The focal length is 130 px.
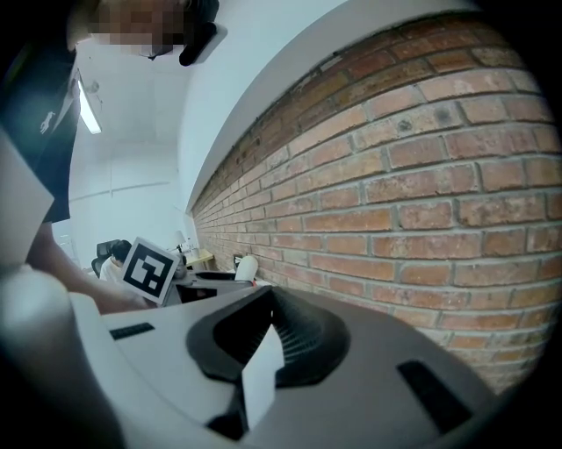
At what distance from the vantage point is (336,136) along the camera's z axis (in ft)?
0.877

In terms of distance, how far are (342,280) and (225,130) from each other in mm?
636

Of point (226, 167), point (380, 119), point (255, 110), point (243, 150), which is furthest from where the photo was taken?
point (226, 167)

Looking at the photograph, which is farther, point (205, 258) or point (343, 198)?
point (205, 258)

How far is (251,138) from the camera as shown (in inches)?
19.77

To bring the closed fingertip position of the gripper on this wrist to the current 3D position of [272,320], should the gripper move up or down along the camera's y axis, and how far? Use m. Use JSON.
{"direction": "down", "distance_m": 0.030}

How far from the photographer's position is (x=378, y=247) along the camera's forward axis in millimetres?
249

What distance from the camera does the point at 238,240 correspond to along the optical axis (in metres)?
0.773

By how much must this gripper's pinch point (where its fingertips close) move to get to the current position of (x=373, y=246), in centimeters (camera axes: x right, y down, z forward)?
(21.6, -0.3, 14.9)

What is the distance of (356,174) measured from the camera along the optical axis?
25.7 cm

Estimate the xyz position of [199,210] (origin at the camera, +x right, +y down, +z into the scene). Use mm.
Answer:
(-998, -179, 1528)

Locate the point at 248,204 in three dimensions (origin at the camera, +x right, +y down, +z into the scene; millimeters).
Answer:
(-141, -91, 611)

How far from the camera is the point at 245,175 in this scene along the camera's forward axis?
23.23 inches

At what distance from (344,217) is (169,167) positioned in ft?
9.771

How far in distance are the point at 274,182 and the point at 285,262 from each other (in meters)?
0.296

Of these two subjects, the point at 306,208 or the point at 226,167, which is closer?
the point at 306,208

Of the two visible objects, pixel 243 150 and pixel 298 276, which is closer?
pixel 298 276

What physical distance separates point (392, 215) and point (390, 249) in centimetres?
7.2

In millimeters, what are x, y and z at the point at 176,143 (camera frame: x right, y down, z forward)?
(-2073, -1632, 2032)

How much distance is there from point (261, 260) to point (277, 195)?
1.073 ft

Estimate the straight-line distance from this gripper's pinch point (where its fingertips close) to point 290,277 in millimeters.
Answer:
411

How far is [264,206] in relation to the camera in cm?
52.7

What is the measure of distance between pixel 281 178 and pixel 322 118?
21.6cm

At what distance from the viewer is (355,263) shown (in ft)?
0.966

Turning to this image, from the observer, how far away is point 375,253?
25.5 centimetres

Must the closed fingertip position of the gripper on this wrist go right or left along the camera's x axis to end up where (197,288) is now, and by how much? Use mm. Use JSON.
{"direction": "left", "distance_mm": 104}

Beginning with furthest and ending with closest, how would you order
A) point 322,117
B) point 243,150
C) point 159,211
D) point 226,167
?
point 159,211 > point 226,167 > point 243,150 > point 322,117
